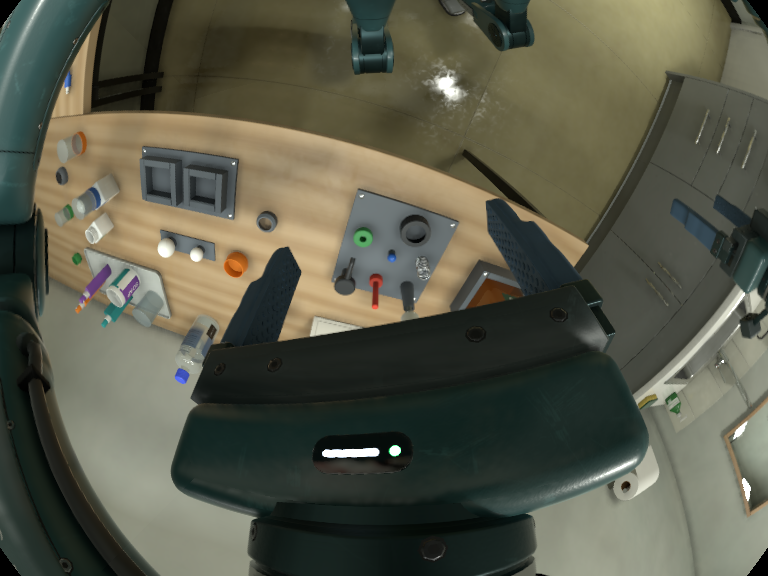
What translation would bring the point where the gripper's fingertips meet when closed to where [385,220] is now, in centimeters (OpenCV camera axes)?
(0.1, -7.2, 25.5)

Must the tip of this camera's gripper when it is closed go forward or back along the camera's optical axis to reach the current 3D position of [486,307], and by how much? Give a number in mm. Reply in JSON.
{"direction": "back", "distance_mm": 86}

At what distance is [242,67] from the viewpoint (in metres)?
0.787

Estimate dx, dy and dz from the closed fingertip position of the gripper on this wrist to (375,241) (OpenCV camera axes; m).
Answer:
(-0.015, -0.044, 0.278)

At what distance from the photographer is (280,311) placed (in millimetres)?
131

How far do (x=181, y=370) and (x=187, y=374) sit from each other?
0.015m

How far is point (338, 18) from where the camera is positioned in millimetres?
694

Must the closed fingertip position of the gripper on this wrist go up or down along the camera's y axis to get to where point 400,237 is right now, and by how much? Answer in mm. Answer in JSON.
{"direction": "up", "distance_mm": 50}

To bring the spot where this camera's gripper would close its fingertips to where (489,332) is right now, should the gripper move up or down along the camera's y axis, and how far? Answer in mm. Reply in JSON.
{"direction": "down", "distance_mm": 38}

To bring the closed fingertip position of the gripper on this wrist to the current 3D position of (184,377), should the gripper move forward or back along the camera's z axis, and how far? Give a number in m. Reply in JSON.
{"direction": "forward", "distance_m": 0.290}

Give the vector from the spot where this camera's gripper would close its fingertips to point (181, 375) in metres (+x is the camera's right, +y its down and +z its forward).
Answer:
(-0.405, 0.202, 0.286)

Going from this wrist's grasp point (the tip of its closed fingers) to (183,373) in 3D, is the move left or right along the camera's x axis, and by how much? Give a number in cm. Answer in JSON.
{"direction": "left", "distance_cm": 40.4}

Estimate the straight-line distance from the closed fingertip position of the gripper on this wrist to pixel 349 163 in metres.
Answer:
0.256

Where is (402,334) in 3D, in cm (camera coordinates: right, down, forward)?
(0.4, 1.1, 6.5)

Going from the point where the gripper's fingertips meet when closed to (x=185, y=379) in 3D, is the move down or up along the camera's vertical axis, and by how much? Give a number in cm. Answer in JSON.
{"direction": "down", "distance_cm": 21.2}

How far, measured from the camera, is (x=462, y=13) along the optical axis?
65.9 centimetres

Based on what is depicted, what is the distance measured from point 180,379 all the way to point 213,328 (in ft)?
0.470

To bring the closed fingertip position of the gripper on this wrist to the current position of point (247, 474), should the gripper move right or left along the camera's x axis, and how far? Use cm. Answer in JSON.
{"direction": "left", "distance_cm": 3.0}

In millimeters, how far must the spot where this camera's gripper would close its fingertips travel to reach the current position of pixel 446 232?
289
